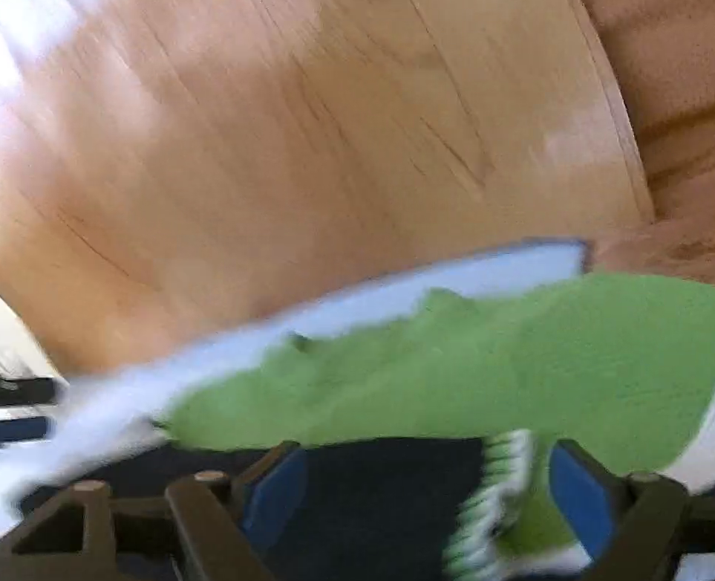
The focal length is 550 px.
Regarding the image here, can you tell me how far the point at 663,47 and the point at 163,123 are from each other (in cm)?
35.3

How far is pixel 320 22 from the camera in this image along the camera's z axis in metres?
0.32

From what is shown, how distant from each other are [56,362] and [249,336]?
0.42m

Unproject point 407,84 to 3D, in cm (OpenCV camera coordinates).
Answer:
(2.9, -12.7, 32.2)

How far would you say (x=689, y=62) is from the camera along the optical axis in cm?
23.0

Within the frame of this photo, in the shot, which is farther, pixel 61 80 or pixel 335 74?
pixel 61 80

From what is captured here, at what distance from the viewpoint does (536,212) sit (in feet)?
1.10

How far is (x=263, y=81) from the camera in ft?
1.17

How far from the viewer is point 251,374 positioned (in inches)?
14.14

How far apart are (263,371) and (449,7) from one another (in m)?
0.25

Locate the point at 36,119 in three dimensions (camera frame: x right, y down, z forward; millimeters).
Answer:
(-306, -162, 442)

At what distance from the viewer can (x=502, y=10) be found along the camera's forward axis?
271 millimetres

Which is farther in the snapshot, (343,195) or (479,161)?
(343,195)

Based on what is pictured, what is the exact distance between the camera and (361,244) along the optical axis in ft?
1.34

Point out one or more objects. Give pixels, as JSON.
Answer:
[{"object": "green-and-white ribbed cuff", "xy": [491, 527]}]

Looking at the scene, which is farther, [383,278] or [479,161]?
[383,278]

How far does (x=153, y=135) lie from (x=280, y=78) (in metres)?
0.13

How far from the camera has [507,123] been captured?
12.23 inches
